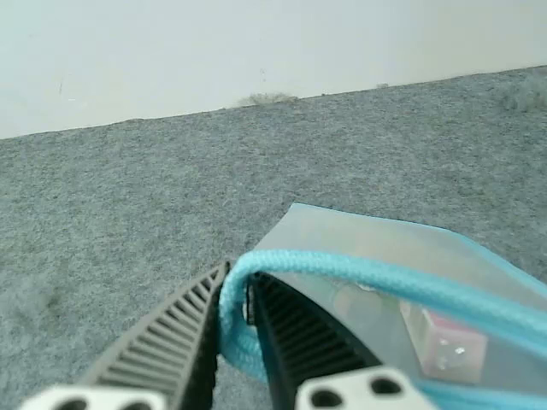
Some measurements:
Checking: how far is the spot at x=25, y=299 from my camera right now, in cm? 27.8
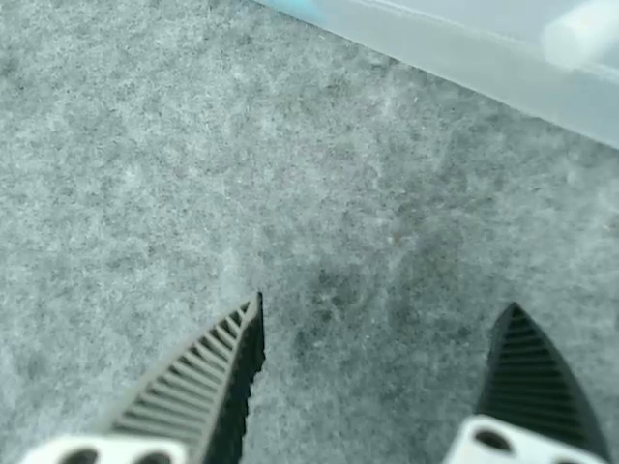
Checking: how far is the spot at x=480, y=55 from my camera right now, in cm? 17.0
